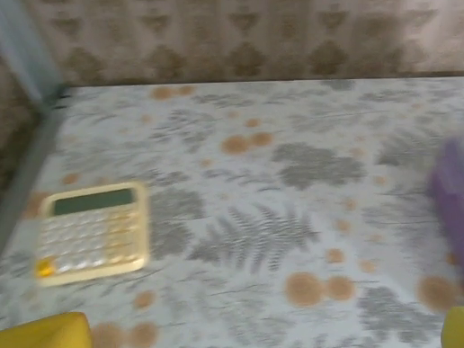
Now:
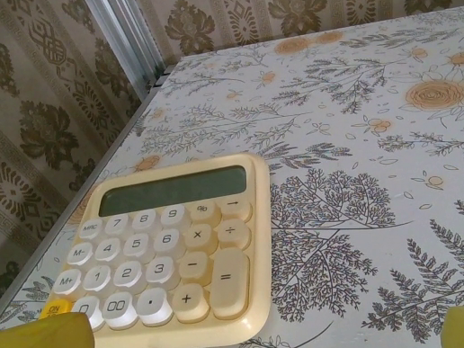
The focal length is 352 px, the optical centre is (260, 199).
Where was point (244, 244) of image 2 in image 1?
[135, 229]
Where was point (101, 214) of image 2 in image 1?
[55, 215]
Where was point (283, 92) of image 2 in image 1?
[155, 133]
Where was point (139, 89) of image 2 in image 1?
[43, 105]
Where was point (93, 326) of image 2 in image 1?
[65, 270]
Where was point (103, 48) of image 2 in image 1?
[15, 79]
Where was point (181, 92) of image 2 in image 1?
[85, 122]
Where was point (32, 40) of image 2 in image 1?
out of view
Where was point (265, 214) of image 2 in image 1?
[145, 214]
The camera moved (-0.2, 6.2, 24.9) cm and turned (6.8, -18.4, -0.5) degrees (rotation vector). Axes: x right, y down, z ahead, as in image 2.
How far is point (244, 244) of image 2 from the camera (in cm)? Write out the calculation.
Match in image 1: (135, 229)
Lens distortion: small
With the camera's turn undone = (135, 229) rotated by (-6.8, 18.4, 0.5) degrees = (252, 268)
Shift in y = 268 − 244 = 24 px
Pixels from centre = 268 − 199 = 69 px
Depth = (focal length × move down − pixels from centre × move ahead) / shift = (352 × 6.2 − 69 × 24.9) / 24 = (2182.4 − 1718.1) / 24 = 464.3 / 24 = 19.3 cm
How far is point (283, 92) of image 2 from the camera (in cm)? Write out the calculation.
Match in image 1: (155, 133)
Lens distortion: small
With the camera's turn undone = (155, 133) rotated by (-6.8, 18.4, 0.5) degrees = (272, 177)
Shift in y = 177 − 92 = 85 px
Pixels from centre = 177 − 199 = -22 px
Depth = (focal length × move down − pixels from centre × move ahead) / shift = (352 × 6.2 − (-22) × 24.9) / 85 = (2182.4 − (-547.8)) / 85 = 2730.2 / 85 = 32.1 cm
